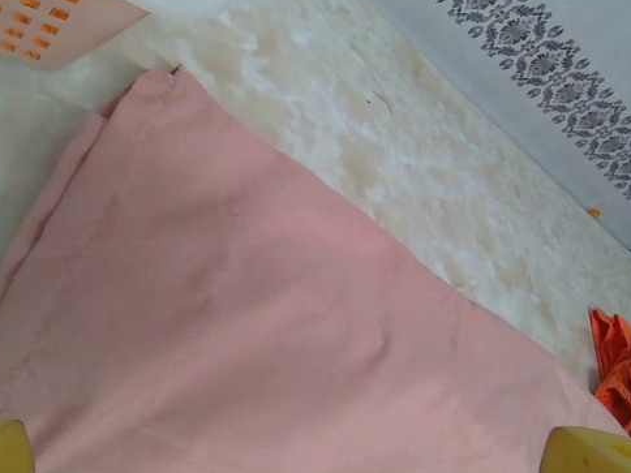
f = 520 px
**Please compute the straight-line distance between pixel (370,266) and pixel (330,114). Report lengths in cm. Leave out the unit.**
14.8

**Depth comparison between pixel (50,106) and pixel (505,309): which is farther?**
pixel (505,309)

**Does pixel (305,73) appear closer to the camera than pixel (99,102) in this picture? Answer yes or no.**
No.

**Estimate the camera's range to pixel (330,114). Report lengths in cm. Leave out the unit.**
40.3

